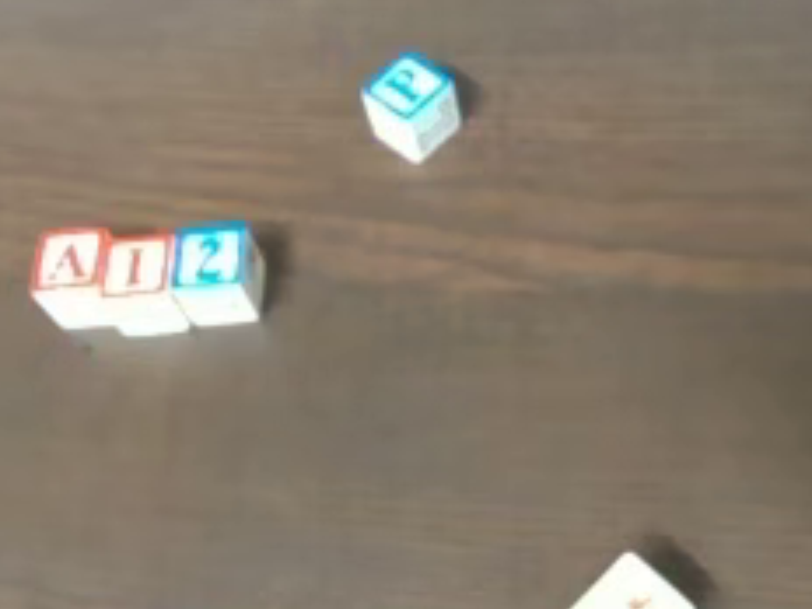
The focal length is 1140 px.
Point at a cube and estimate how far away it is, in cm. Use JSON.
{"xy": [407, 96], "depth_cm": 48.9}
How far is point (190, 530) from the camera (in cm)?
43.6
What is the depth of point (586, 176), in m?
0.49
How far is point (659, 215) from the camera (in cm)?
47.7
